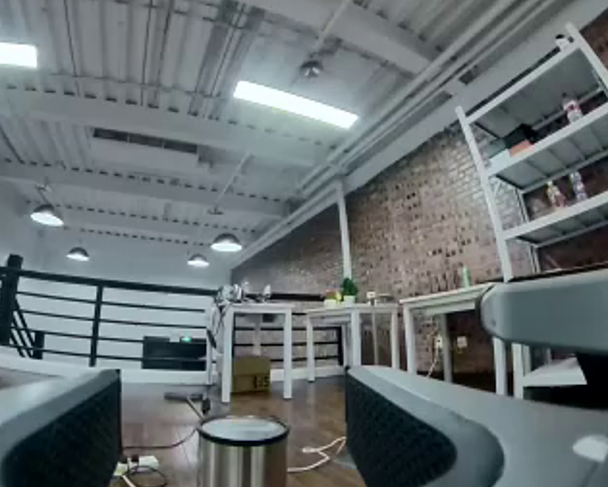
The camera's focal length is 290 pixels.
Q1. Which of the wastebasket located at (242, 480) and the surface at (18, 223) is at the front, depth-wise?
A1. The wastebasket located at (242, 480) is nearer the lens.

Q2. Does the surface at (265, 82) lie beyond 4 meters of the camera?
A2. no

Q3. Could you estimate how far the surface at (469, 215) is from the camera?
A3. Roughly 2.56 meters from the viewpoint.

